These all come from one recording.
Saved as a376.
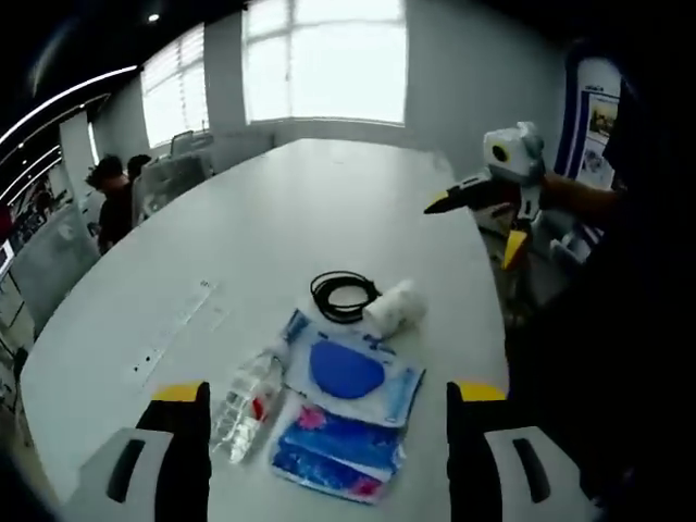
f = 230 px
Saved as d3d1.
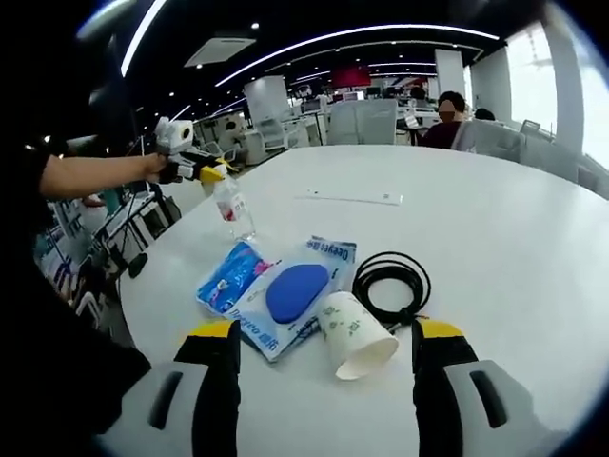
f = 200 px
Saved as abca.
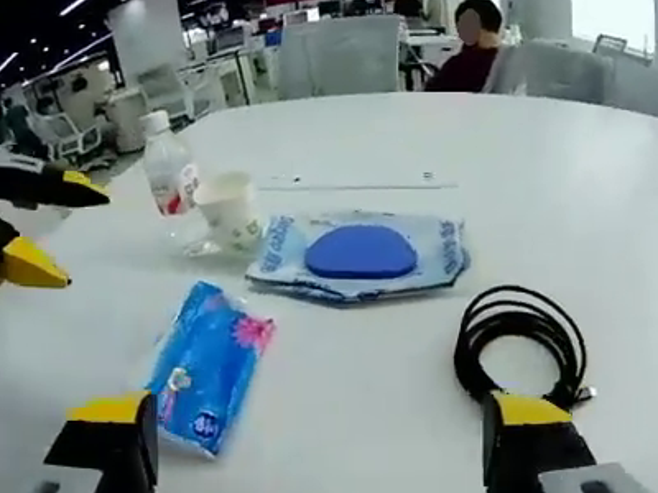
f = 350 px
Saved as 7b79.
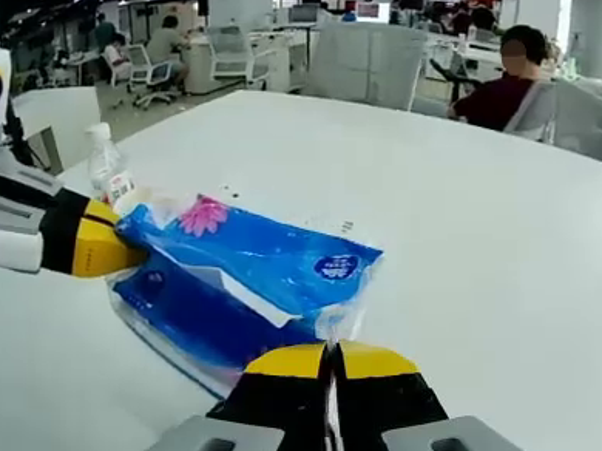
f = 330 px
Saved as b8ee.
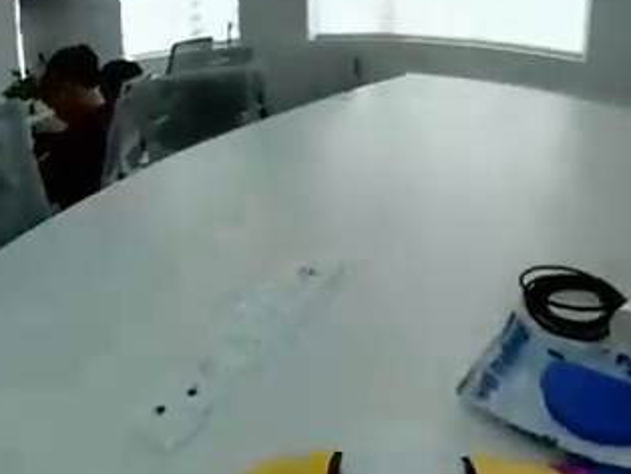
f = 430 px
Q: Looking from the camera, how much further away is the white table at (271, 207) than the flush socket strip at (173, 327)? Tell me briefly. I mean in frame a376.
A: Close to 0.334 meters.
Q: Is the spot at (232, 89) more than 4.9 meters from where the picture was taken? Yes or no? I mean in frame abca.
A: No
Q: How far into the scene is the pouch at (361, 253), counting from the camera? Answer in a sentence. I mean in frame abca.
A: The camera is 0.359 meters from the pouch at (361, 253).
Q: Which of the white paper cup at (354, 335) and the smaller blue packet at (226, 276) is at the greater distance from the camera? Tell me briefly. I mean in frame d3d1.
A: Farther: the smaller blue packet
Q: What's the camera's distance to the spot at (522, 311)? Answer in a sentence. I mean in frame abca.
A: It's roughly 0.270 meters from the lens.
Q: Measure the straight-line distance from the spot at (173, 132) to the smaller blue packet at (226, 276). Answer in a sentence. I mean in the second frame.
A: They're about 0.293 meters apart.
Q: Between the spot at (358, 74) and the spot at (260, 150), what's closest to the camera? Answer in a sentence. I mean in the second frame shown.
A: The spot at (358, 74) is nearer the lens.
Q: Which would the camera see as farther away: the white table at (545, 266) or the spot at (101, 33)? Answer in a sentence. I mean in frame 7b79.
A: The spot at (101, 33) lies farther out.
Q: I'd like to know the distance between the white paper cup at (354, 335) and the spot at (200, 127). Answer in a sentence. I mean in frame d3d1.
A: It comes to 5.679 meters.
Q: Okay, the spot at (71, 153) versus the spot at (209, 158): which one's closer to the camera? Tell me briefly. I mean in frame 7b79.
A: Closer: the spot at (209, 158)
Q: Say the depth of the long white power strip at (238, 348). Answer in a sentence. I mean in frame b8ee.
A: I'd estimate 0.412 meters.
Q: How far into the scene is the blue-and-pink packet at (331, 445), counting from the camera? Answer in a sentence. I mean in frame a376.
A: I'd estimate 0.207 meters.
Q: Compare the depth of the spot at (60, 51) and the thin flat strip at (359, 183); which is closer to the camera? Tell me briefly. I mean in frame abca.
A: Looks like the thin flat strip at (359, 183).
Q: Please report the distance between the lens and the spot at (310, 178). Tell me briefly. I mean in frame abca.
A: Roughly 0.556 meters.
